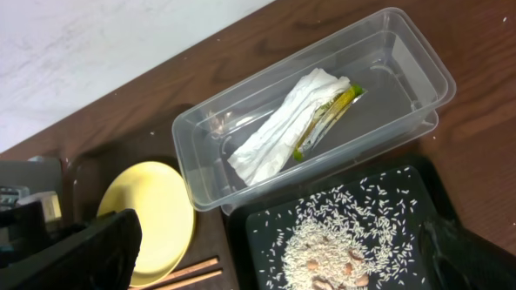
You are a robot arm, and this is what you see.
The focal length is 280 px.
Q: The white napkin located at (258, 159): nearer than 40 cm to the end effector's fingertips?
(a) No
(b) Yes
A: b
Q: how far left or right do the fingers have to go to be in line with the black tray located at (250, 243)
(a) left: 3.8 cm
(b) right: 3.8 cm
A: a
Q: After a 45 cm push forward along its pointing axis, is the end effector still shy of the black tray?
(a) No
(b) Yes
A: a
